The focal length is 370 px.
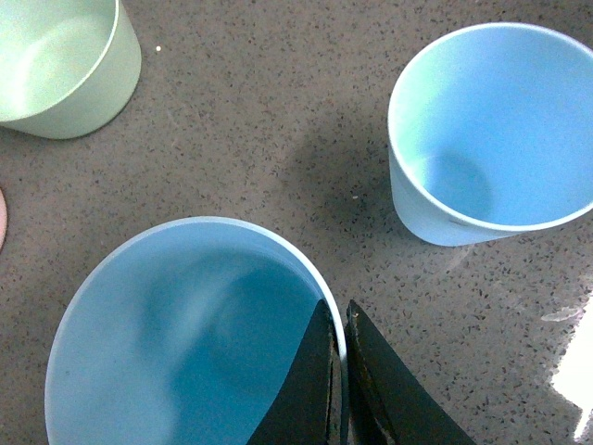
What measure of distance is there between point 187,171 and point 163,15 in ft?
0.422

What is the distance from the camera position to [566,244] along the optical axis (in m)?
0.192

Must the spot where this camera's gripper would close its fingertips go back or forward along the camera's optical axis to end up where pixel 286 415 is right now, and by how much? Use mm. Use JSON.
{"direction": "back", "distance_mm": 39}

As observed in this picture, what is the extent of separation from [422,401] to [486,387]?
0.144 metres

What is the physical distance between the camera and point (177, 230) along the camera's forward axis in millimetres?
97

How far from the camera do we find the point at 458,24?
0.757ft

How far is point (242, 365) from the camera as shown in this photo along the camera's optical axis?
6.52 inches

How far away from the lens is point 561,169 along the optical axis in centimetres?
14.0

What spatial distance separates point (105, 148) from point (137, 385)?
183 millimetres

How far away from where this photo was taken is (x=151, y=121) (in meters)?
0.248

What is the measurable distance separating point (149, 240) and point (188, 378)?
0.074 metres

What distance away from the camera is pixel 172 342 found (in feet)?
0.473

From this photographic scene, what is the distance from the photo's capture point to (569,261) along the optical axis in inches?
7.47

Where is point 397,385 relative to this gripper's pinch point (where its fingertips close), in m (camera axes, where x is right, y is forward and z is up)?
(0.010, -0.032, -0.008)

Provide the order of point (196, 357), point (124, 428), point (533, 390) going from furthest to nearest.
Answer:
1. point (533, 390)
2. point (196, 357)
3. point (124, 428)

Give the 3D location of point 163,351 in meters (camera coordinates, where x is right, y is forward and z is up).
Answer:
(-0.050, 0.139, -0.047)

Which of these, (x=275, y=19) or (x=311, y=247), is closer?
(x=311, y=247)

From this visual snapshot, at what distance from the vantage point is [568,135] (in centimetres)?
13.7

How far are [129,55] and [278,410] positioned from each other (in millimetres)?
246

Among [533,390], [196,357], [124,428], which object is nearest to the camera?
[124,428]

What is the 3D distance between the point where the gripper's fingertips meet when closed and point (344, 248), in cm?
10.8

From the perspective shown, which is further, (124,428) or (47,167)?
(47,167)

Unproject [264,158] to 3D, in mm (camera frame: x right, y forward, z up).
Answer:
(-20, 228, 42)

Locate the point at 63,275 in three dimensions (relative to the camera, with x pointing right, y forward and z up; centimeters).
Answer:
(-14.7, 23.1, -3.0)

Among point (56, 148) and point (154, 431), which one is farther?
point (56, 148)

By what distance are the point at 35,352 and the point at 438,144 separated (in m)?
0.266

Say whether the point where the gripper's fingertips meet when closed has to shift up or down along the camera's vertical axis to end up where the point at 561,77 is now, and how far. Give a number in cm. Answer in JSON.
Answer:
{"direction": "up", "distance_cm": 7.4}
